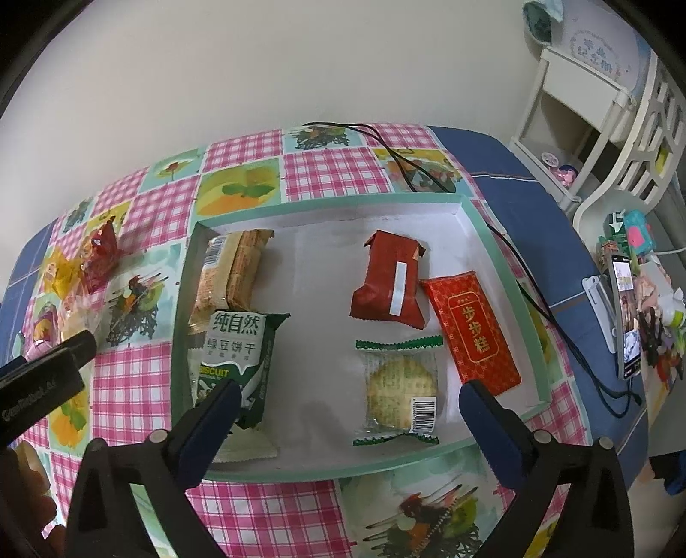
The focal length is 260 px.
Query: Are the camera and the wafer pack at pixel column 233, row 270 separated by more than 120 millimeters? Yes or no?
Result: yes
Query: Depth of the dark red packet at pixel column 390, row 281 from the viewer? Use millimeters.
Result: 205
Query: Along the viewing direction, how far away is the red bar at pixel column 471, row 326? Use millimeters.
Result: 206
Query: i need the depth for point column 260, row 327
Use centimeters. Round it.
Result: 16
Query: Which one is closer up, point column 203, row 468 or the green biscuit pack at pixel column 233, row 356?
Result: point column 203, row 468
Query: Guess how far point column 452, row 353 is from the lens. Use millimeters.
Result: 201
